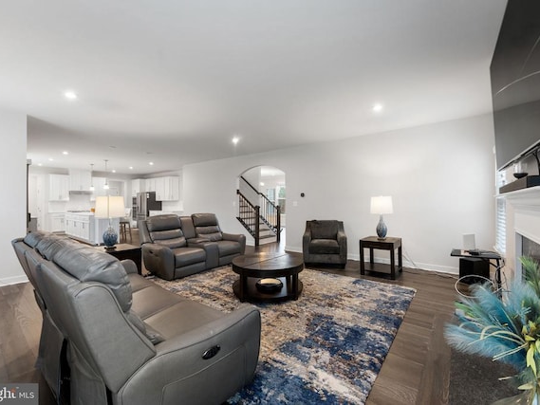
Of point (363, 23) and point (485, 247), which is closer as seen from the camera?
point (363, 23)

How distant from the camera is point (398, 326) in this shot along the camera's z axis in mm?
2420

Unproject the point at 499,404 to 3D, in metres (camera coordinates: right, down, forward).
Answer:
(0.63, 0.56, 0.69)

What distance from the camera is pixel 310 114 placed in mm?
3870

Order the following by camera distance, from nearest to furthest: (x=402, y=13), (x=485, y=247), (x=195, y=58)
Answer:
(x=402, y=13)
(x=195, y=58)
(x=485, y=247)

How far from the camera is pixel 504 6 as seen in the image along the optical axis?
1.75 meters

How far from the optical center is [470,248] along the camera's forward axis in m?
3.51

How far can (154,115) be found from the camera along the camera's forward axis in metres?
3.99

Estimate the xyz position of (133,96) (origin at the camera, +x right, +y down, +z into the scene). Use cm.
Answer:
(-173, -135, 329)

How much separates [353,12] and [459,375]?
256cm

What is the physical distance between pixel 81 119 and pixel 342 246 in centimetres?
479

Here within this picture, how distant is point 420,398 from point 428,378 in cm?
22

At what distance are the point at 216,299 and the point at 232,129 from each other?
9.60ft

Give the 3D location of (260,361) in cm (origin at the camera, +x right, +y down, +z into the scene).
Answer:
(-7, 120, 192)

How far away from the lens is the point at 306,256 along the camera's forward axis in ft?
15.5

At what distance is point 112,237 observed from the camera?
3596 millimetres

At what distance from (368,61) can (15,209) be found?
5086 mm

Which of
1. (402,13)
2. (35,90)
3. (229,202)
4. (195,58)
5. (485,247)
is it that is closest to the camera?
(402,13)

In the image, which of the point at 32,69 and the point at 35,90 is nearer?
the point at 32,69

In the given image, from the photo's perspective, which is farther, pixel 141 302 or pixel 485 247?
pixel 485 247

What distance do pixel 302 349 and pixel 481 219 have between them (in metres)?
3.67

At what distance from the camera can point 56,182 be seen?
9012 mm

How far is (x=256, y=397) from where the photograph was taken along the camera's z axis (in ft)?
5.17
